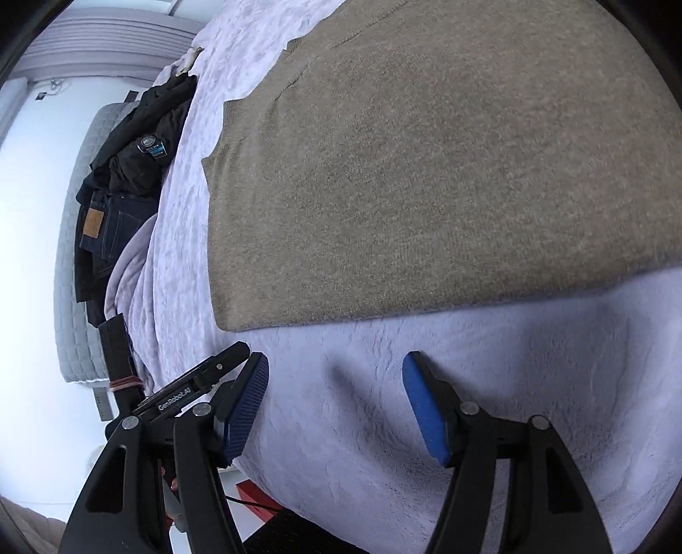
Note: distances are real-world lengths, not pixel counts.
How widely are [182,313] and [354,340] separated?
1.245 ft

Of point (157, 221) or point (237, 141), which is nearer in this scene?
point (237, 141)

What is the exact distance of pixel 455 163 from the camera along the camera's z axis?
9.7 cm

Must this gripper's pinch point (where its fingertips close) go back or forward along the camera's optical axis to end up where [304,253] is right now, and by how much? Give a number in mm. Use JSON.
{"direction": "forward", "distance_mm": 34}

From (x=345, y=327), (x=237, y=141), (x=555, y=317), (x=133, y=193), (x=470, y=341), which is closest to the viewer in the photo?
(x=555, y=317)

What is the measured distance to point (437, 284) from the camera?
103mm

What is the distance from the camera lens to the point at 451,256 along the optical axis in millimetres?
100

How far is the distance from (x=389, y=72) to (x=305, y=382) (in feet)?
0.69

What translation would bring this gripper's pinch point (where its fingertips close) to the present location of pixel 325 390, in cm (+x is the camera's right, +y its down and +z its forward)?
(-0.7, 2.6, 2.3)

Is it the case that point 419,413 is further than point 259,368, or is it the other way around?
point 259,368

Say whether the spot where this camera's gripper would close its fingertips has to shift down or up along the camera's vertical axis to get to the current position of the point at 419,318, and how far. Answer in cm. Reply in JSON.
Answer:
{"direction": "up", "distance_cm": 2.3}

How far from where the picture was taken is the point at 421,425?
0.272ft

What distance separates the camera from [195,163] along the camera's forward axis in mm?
364

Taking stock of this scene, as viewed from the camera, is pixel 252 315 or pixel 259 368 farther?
pixel 252 315

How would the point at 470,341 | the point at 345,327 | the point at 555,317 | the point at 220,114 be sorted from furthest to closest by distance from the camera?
the point at 220,114, the point at 345,327, the point at 470,341, the point at 555,317

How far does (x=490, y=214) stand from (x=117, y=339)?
10.32 inches

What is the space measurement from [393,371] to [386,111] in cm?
14.1

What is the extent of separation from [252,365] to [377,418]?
0.07 m

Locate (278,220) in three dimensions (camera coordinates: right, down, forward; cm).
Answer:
(-4.3, -5.1, 18.6)

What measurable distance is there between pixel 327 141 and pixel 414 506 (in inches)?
9.16

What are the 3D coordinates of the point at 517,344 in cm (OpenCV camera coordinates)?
(6.9, 2.1, 7.9)

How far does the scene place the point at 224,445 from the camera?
0.07m

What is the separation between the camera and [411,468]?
109 millimetres

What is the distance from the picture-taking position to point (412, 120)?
0.11 meters

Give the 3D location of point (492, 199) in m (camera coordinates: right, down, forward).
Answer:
(0.063, -0.036, 0.087)

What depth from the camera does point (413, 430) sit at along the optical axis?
0.11m

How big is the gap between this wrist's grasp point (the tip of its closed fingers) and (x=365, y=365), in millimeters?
15
